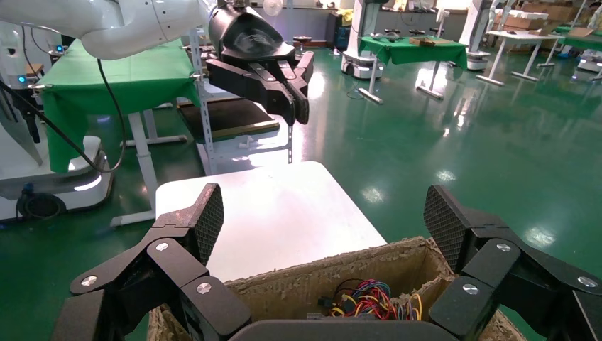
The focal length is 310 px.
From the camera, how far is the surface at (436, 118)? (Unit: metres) 3.113
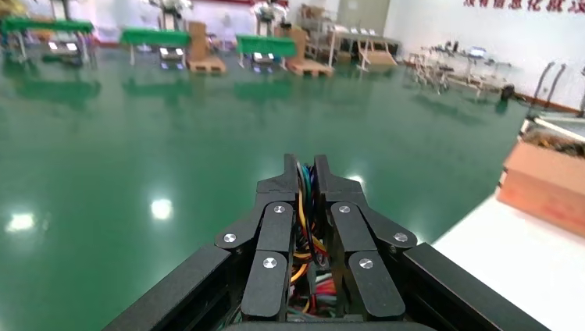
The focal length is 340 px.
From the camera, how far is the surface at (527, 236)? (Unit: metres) 1.144
